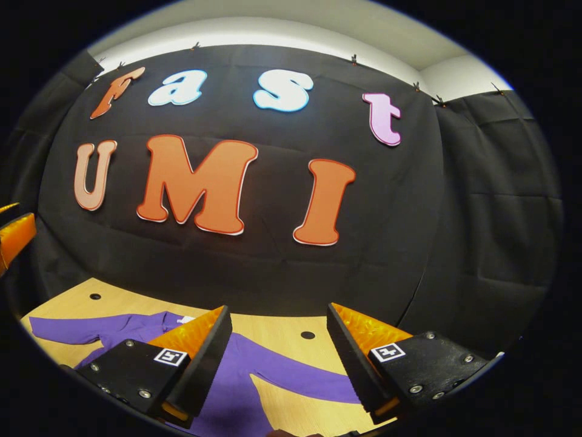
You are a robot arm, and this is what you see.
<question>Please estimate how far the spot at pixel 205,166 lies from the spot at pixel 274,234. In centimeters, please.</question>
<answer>Somewhere around 30.9 centimeters.</answer>
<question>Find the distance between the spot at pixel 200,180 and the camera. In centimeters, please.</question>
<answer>49.9 centimeters from the camera.</answer>
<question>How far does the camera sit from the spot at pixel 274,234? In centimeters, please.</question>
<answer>It's 59.5 centimeters away.</answer>
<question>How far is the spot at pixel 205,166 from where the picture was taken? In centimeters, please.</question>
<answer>49.5 centimeters from the camera.</answer>
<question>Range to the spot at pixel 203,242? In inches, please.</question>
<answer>About 21.8 inches.</answer>
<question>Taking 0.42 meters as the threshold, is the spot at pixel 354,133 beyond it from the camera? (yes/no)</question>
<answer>Yes.</answer>
